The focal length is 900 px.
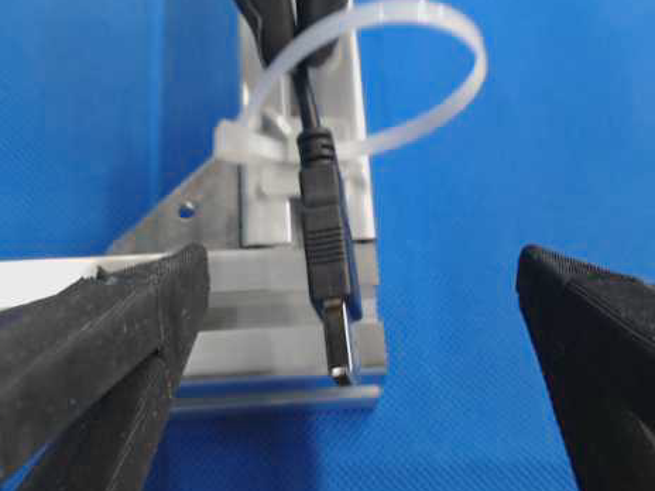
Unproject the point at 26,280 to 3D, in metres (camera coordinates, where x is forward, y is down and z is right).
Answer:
(0.190, 0.007, -0.063)

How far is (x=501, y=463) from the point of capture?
204 millimetres

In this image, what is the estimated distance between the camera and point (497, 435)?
0.207 meters

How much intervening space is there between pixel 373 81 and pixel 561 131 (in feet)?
0.177

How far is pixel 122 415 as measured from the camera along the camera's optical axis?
12.8 cm

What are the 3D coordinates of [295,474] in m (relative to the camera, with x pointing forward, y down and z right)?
(0.201, 0.051, -0.007)

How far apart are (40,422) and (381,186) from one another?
15.4 centimetres

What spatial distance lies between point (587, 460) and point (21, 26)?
20.0 centimetres

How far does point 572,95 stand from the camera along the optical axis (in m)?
0.252

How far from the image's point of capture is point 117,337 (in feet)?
0.375

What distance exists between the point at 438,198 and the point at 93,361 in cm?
14.3

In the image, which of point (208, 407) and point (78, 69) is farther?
point (78, 69)

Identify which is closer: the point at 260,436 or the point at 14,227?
the point at 260,436

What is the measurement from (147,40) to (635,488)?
0.188 metres

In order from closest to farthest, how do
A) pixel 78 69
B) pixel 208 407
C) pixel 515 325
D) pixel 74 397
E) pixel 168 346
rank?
pixel 74 397
pixel 168 346
pixel 208 407
pixel 515 325
pixel 78 69

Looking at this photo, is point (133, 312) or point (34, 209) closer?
point (133, 312)

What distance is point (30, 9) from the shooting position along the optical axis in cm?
25.8

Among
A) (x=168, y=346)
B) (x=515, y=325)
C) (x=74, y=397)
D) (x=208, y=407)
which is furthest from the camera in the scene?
(x=515, y=325)

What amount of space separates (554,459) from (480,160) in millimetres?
81

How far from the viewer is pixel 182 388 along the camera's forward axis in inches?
7.27

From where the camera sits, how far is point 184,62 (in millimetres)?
251

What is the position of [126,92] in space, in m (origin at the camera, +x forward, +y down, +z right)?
(0.246, -0.042, -0.055)

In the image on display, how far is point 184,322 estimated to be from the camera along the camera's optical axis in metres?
0.148
